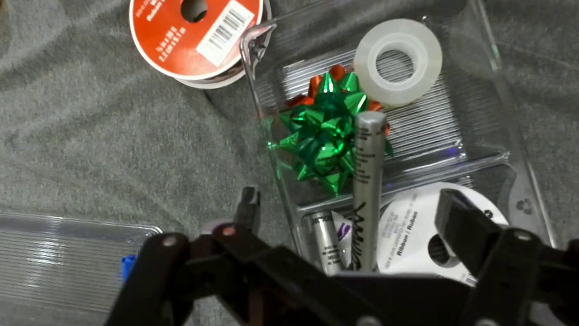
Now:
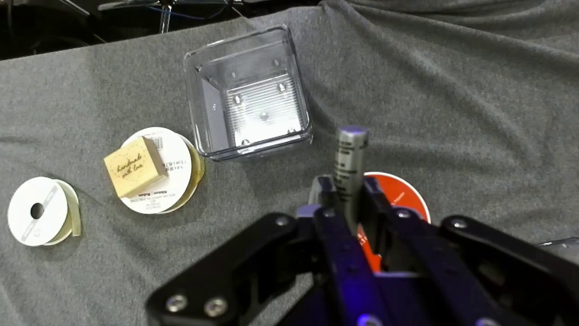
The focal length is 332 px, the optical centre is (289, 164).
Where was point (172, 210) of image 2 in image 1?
out of view
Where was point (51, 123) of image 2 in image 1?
out of view
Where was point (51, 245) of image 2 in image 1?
out of view
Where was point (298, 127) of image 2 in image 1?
out of view
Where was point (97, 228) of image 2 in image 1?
out of view
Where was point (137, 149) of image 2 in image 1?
out of view
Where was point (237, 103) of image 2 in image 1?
out of view
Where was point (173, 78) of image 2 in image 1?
out of view
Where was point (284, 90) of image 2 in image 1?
out of view
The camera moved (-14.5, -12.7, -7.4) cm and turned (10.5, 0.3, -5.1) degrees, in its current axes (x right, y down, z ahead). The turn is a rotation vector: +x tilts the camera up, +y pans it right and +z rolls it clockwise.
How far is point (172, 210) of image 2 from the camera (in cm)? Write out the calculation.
In image 1: out of view, so can't triangulate
Estimated depth ~ 38.4 cm
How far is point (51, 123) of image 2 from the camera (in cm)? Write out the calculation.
In image 1: out of view, so can't triangulate
Estimated depth ~ 43.8 cm
